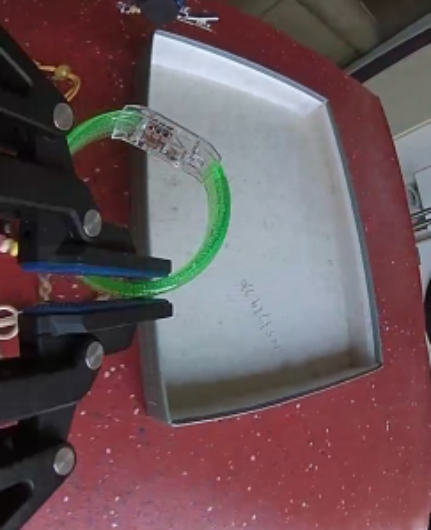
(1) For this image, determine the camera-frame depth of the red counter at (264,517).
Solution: 21.8 cm.
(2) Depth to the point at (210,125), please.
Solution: 28.2 cm.
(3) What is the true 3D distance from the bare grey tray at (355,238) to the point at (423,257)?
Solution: 97.6 cm.
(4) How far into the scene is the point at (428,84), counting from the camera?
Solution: 77.7 cm.
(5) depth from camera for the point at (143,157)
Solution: 20.8 cm.
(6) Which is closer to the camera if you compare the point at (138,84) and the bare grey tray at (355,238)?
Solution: The point at (138,84).
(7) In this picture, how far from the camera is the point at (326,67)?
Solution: 44.6 cm.
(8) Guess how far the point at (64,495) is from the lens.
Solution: 15.8 cm.
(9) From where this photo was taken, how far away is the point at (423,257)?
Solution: 107.5 cm.
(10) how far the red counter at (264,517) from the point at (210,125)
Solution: 33.0 cm.
